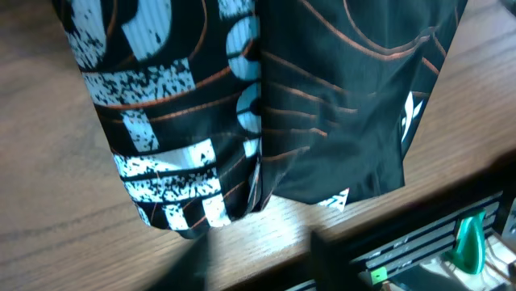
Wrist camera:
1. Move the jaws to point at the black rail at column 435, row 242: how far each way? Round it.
right 16 cm, down 11 cm
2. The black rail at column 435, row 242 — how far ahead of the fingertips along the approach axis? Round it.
10 cm
